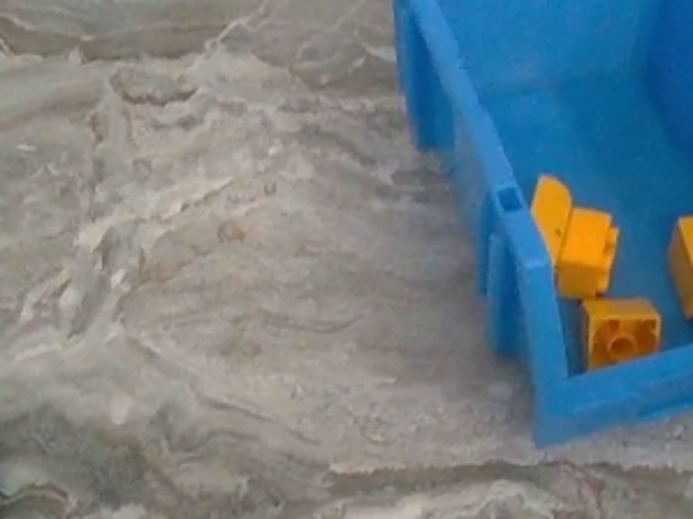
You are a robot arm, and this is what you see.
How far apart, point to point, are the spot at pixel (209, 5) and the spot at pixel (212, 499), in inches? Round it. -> 13 inches
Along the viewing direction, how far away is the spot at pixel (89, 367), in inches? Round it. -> 18 inches
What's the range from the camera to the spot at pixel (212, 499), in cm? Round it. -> 40 centimeters
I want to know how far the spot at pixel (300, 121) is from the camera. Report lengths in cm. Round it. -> 53 centimeters
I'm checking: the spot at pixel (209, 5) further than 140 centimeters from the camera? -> no
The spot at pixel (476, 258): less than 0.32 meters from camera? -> no
